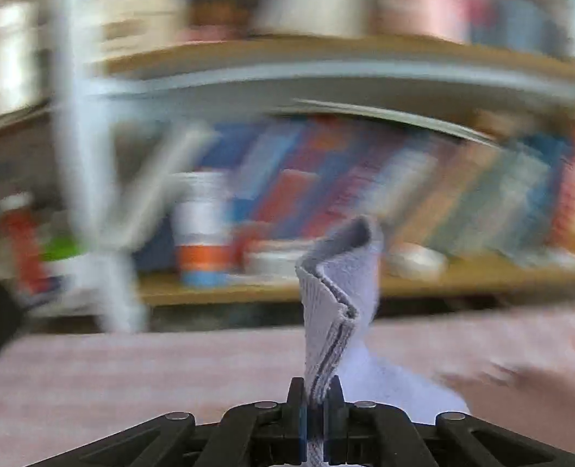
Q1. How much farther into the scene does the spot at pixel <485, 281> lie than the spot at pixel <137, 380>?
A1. About 0.088 m

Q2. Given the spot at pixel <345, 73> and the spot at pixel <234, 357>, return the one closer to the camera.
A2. The spot at pixel <234, 357>

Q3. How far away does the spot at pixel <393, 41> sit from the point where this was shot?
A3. About 0.395 m

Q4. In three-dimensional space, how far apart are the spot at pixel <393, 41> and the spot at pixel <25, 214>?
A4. About 0.500 m

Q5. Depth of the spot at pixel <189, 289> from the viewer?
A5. About 0.493 m

